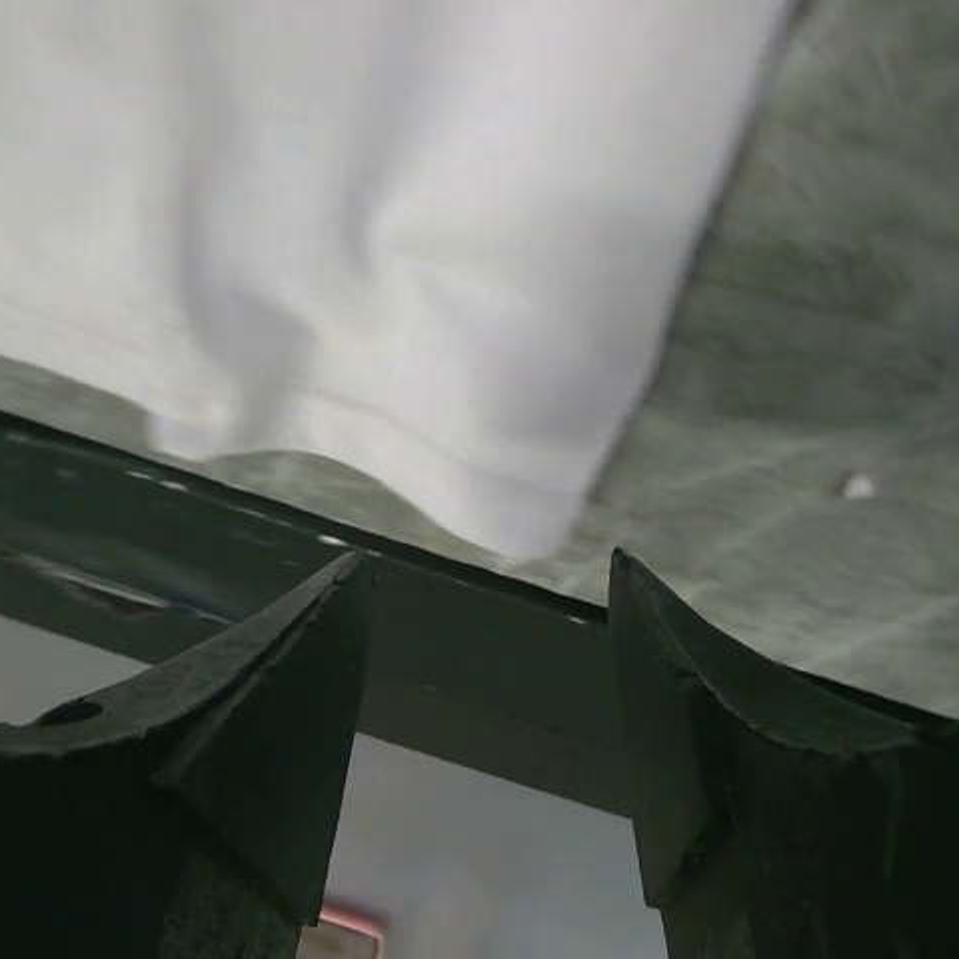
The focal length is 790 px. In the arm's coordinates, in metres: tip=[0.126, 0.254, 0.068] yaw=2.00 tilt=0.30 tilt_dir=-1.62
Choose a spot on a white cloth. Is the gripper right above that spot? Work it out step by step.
White cloth: at (372, 234)
Where the gripper would land: (555, 407)
Offset right in the picture ≈ -0.040 m
Offset up in the picture ≈ 0.039 m
Picture right, in the arm's axes = (cos(yaw), sin(yaw)) = (cos(2.00), sin(2.00)) = (-0.416, 0.909)
Picture up, in the arm's axes = (-sin(yaw), cos(yaw)) = (-0.909, -0.416)
Move = offset right · picture right + offset up · picture up = -0.040 · (-0.416, 0.909) + 0.039 · (-0.909, -0.416) = (-0.019, -0.053) m
Goal = tip + move = (0.126, 0.254) + (-0.019, -0.053) = (0.107, 0.201) m
Length of the move = √((-0.019)² + (-0.053)²) = 0.056 m
Lined up (within 0.02 m)? 0.056 ≥ 0.02, so no
